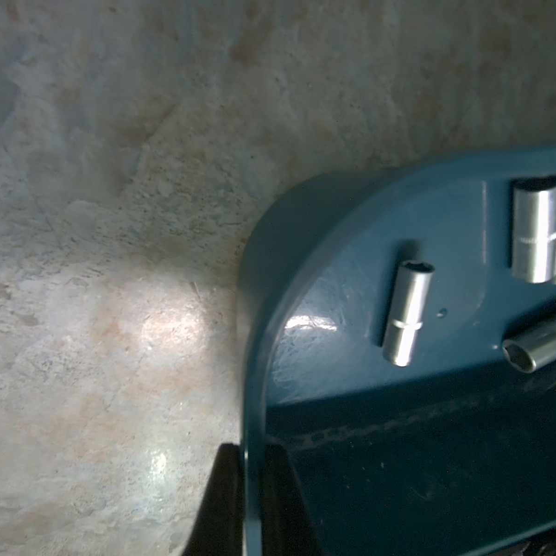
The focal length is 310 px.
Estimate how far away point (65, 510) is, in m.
0.16
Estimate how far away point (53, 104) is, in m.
0.10
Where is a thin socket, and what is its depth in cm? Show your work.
Position in the image: (413, 273)
Opposite edges: (394, 364), (417, 261)
Apparent size = √((417 − 394)² + (364 − 261)²) = 106 px
True size ≈ 5.1 cm
Depth = focal length × true size / apparent size = 310 × 5.1 / 106 = 14.9 cm
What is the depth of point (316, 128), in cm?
11.8
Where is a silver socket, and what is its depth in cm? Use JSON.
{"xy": [537, 193], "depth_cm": 13.7}
